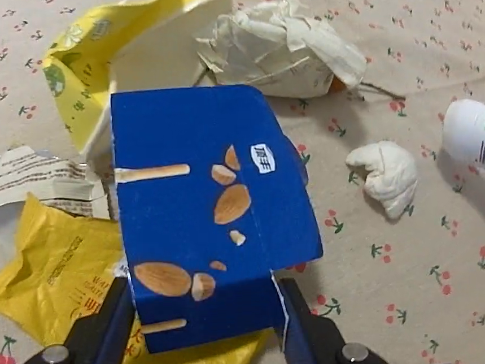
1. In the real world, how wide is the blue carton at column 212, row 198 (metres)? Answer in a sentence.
A gripper closing on the blue carton at column 212, row 198 needs an opening of about 0.070 metres.
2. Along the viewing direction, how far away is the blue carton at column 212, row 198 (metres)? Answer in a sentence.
The blue carton at column 212, row 198 appears at a camera distance of 0.124 metres.
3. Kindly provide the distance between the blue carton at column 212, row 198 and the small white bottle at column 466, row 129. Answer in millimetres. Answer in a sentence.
The direct distance between the blue carton at column 212, row 198 and the small white bottle at column 466, row 129 works out to 145 millimetres.
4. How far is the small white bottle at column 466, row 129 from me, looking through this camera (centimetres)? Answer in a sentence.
From the lens, the small white bottle at column 466, row 129 is about 14.5 centimetres away.
